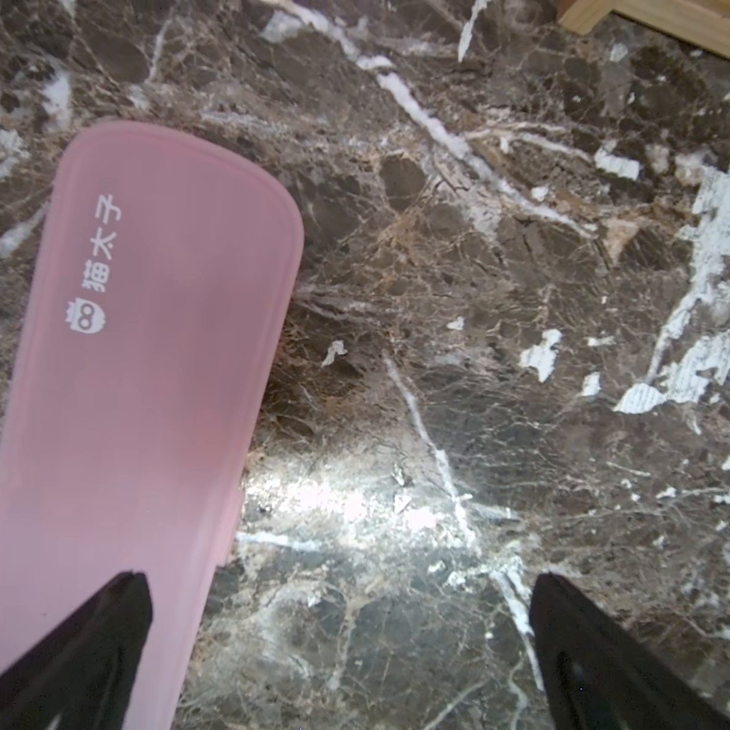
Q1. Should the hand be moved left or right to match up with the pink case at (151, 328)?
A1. left

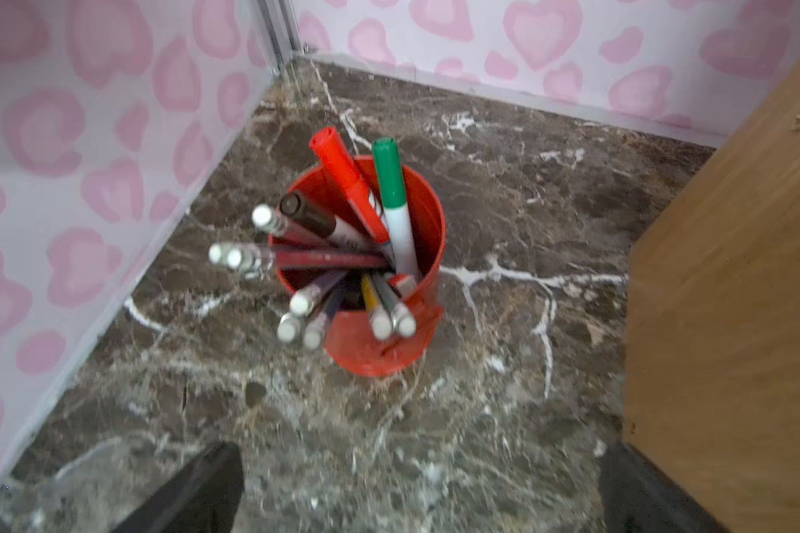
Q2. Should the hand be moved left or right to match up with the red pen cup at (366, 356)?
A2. left

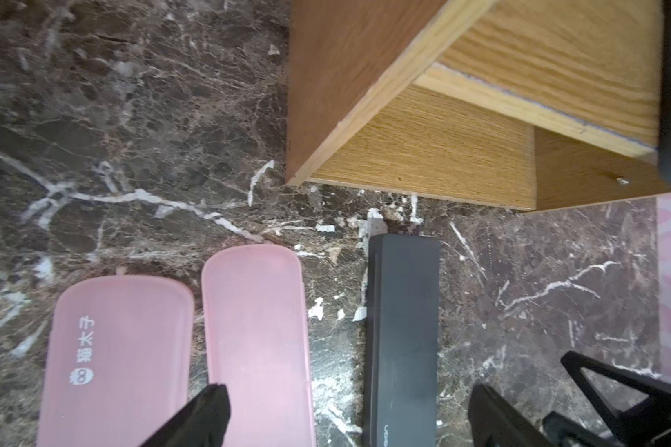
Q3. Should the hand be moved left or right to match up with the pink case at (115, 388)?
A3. left

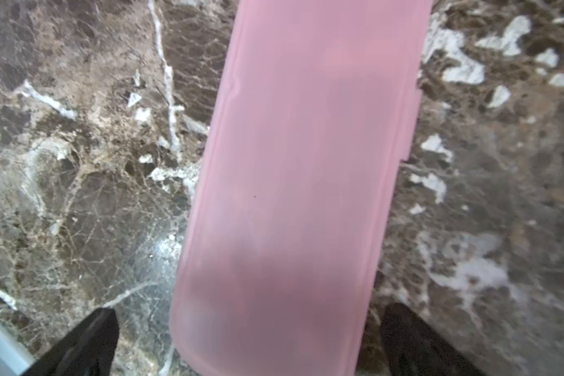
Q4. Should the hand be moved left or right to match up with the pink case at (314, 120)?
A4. right

